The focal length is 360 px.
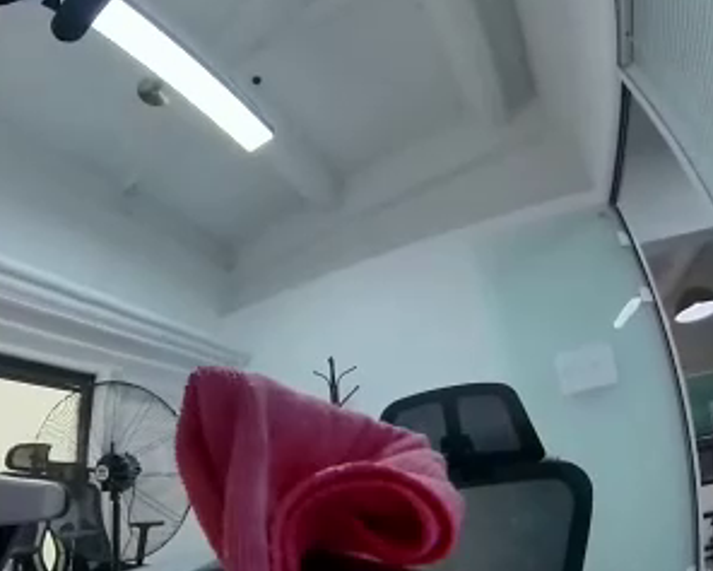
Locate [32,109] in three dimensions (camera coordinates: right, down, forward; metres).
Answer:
(-2.123, -1.389, 1.898)

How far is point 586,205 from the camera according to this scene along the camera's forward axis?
2.191 m

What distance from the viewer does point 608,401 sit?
1710 mm

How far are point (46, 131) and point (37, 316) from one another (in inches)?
54.68

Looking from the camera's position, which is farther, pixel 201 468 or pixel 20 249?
pixel 20 249

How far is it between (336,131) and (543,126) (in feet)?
5.038

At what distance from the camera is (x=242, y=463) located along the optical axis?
0.260 feet

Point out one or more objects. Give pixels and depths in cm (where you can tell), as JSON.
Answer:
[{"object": "cloth", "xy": [290, 562]}, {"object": "chair", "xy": [504, 480], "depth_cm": 66.0}]

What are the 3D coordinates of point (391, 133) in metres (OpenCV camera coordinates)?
(0.301, -1.226, 3.002)

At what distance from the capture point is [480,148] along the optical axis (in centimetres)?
280.7

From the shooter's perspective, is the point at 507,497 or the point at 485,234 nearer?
the point at 507,497

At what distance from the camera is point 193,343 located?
2.580 m

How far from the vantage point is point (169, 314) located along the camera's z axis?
2759 millimetres

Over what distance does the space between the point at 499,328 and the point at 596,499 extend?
3.480ft

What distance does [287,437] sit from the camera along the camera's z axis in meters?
0.089

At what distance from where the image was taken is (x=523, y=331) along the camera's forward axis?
2.062 metres

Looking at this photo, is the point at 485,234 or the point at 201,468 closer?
the point at 201,468

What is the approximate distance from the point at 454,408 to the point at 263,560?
75.5cm
